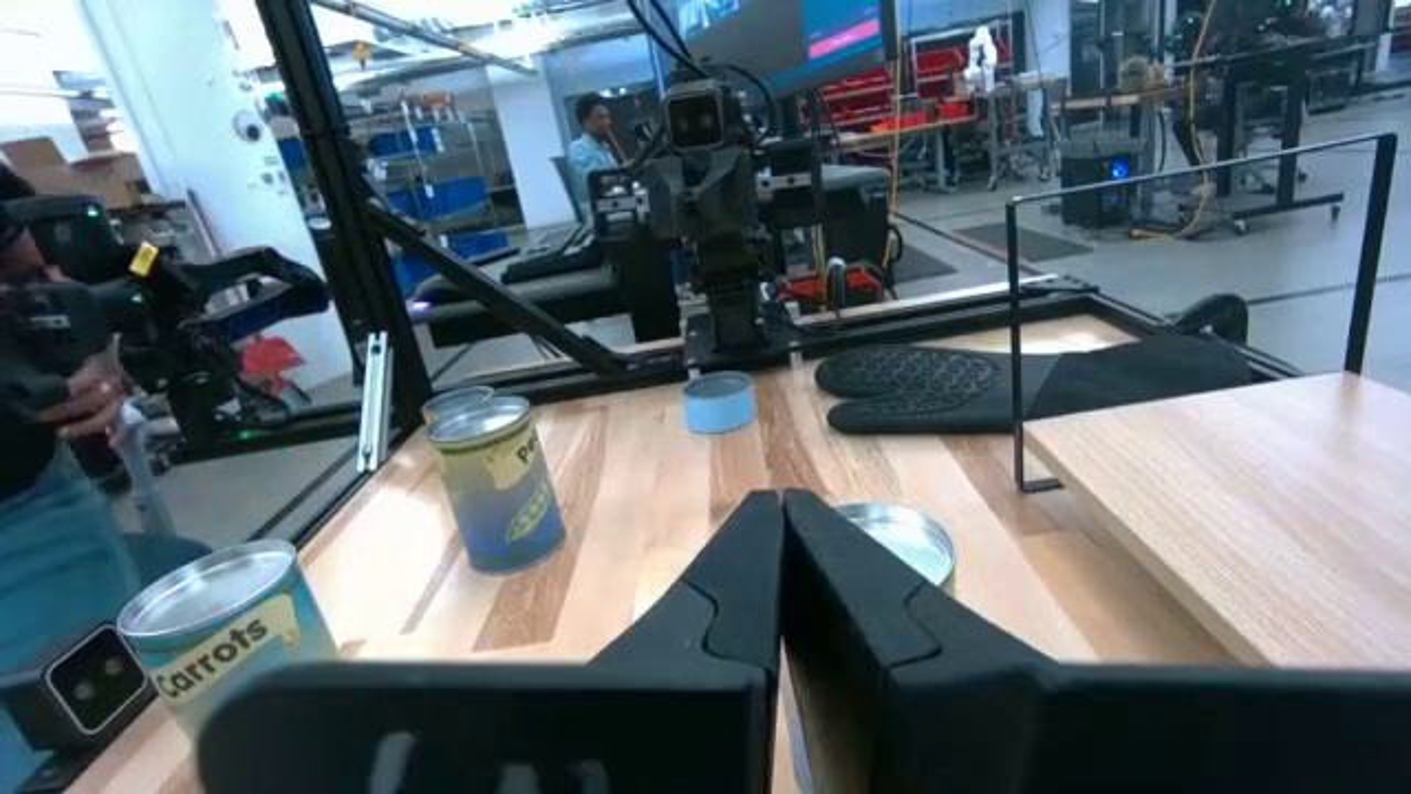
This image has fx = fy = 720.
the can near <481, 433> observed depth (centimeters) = 44
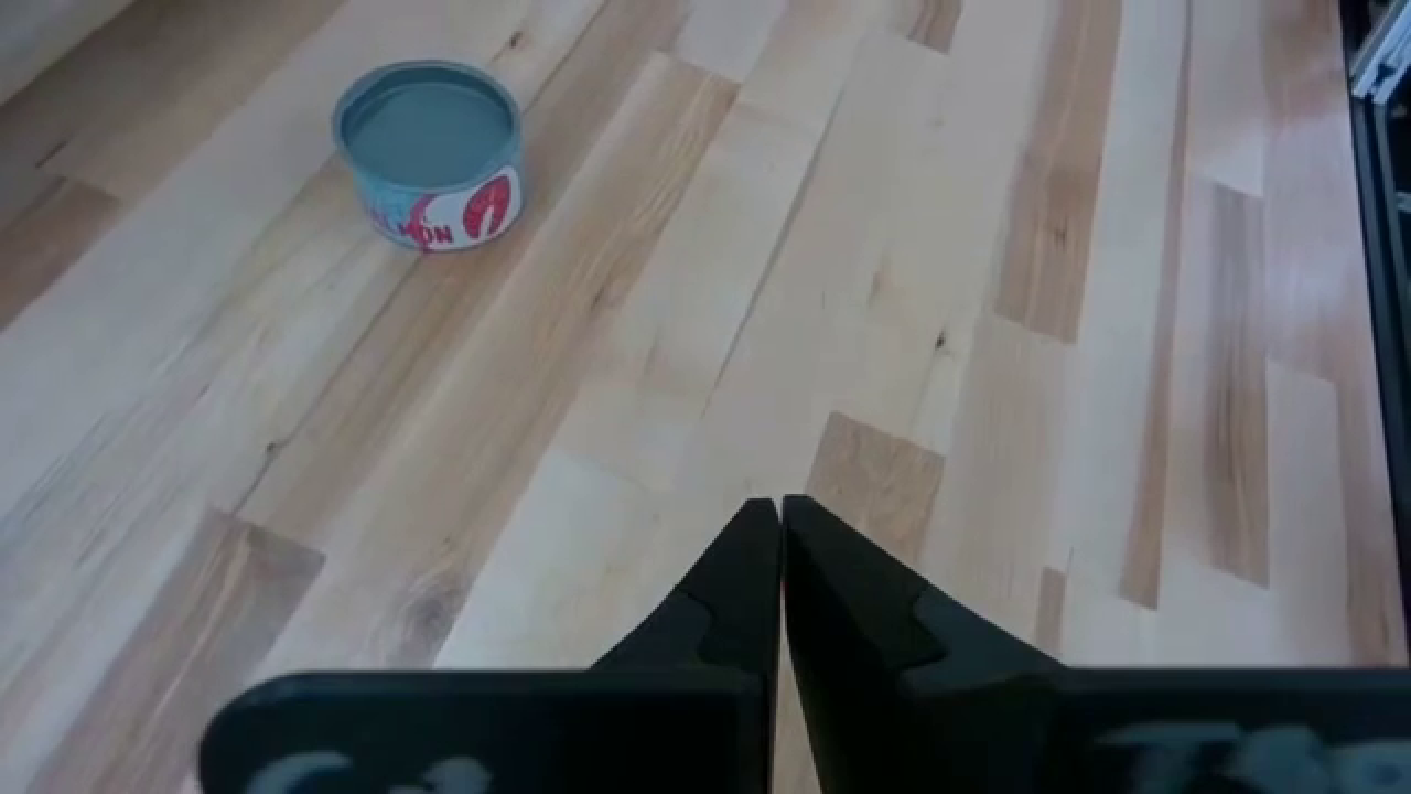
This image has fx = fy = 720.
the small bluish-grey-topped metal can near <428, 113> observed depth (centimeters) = 26
